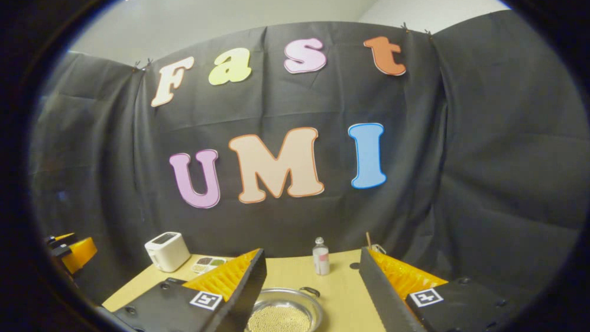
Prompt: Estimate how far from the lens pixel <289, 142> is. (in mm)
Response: 809 mm.

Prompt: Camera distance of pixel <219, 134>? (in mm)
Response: Looks like 828 mm.

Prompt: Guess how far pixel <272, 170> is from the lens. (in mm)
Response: 818 mm, roughly.

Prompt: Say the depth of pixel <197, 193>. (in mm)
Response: The depth is 849 mm.

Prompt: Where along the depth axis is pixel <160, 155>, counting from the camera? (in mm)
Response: About 857 mm from the camera.

